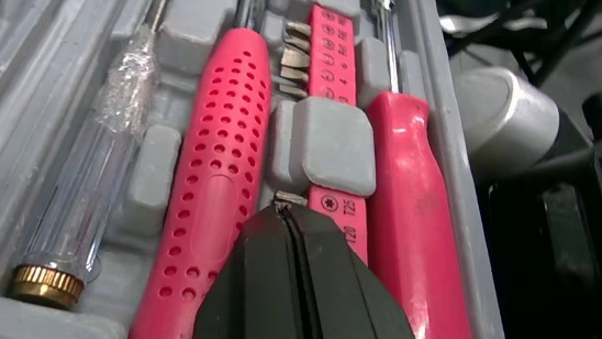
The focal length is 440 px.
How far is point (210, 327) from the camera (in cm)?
6.4
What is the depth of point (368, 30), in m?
0.164
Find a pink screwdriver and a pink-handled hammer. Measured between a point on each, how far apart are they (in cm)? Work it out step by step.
Pink screwdriver: at (423, 248), depth ≈ 9.9 cm
Pink-handled hammer: at (215, 175), depth ≈ 10.0 cm
Difference in the image plane ≈ 5.0 cm
Depth difference = 10.0 - 9.9 = 0.1 cm
Total distance = sqrt(difference in the image plane^2 + depth difference^2) = sqrt(5.0^2 + 0.1^2) = 5.0 cm
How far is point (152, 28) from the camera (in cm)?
12.6
